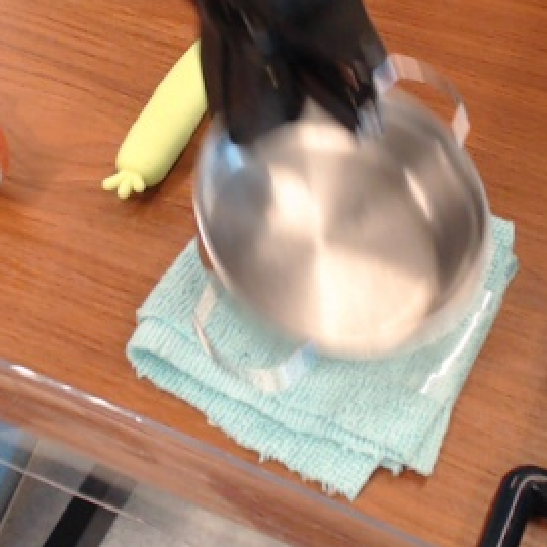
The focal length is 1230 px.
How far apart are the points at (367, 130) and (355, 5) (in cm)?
3.8
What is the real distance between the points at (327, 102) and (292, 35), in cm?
2.4
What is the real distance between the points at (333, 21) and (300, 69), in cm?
2.1
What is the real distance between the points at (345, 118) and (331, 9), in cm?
3.3
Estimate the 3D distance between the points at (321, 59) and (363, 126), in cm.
2.7
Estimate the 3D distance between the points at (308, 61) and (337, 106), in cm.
1.8
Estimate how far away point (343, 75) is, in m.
0.374
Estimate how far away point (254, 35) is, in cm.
38.9
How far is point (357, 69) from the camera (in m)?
0.351
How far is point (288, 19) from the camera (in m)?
0.363
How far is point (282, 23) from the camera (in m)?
0.363
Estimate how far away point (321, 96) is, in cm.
37.4
